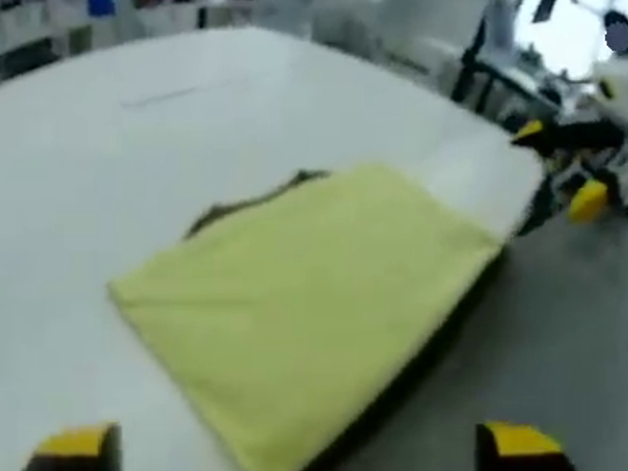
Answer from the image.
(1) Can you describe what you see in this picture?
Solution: A pale yellow piece of fabric lies near the edge of a large white table in a cluttered room, with yellow-and-black gripper tips at the bottom of the view.
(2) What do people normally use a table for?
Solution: It gives people a flat, raised surface to put things on or work at.
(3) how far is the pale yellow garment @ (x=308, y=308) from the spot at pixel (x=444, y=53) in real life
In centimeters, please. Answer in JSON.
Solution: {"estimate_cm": 238.0}
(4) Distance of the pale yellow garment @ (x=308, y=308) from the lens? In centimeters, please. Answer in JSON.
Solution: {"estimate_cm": 27.3}
